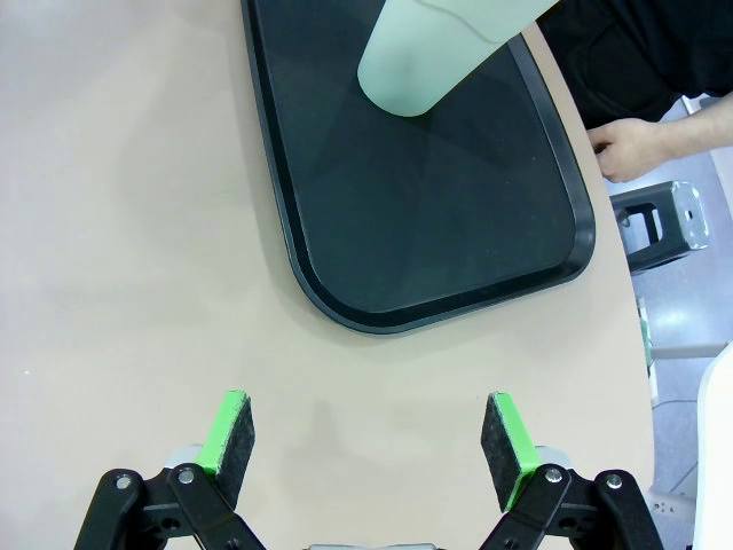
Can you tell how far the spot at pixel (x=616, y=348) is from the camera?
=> 33.8 centimeters
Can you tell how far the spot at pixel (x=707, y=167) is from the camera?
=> 199.4 centimeters
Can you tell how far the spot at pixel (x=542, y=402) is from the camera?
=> 30.3 centimeters
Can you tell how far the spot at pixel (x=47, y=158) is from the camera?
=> 21.6 centimeters
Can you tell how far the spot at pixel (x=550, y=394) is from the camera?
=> 30.6 centimeters
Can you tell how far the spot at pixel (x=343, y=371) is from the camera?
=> 26.0 centimeters
